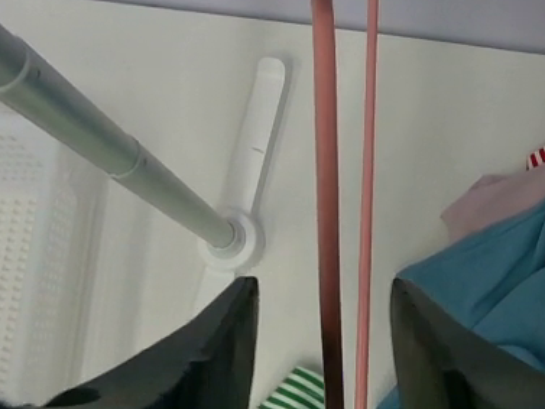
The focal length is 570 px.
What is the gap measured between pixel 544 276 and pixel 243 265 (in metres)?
0.252

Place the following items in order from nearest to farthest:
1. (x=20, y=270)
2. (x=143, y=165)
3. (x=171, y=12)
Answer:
(x=143, y=165)
(x=20, y=270)
(x=171, y=12)

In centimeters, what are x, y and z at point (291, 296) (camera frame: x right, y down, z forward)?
(1.8, 8.4, 51.4)

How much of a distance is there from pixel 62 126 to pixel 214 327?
155 millimetres

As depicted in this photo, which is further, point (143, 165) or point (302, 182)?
point (302, 182)

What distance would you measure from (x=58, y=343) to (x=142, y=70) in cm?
28.4

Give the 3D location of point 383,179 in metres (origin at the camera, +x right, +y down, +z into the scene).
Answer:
(0.105, -0.023, 0.525)

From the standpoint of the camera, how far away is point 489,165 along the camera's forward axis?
50.8 centimetres

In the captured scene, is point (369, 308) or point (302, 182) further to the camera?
point (302, 182)

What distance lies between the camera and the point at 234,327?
0.356ft

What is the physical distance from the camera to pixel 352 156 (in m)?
0.537

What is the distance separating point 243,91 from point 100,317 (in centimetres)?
25.8

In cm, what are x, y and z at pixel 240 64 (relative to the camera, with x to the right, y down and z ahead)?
(-3.1, -14.3, 58.7)

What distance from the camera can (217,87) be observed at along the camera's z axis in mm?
585

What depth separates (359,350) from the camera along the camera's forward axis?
48.0cm

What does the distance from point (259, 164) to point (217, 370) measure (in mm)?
445

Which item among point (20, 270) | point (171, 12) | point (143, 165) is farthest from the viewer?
point (171, 12)

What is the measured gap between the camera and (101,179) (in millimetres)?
586

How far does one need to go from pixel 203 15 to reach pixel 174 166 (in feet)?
0.558

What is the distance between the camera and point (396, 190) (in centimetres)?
52.0

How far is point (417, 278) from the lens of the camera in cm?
48.2

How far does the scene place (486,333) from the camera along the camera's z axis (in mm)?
430

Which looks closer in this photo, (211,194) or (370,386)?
(370,386)
